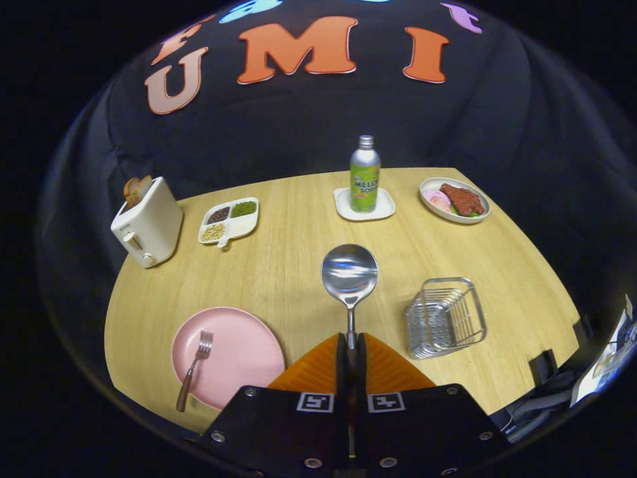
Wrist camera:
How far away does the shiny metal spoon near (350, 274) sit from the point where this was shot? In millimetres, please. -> 150 millimetres.
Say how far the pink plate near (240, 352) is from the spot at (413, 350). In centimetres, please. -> 25.7 centimetres.
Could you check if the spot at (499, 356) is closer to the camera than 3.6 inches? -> No.
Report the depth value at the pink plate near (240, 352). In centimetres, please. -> 27.8 centimetres.
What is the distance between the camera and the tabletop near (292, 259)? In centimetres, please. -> 42.3 centimetres.
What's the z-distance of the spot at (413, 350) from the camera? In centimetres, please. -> 24.5 centimetres.
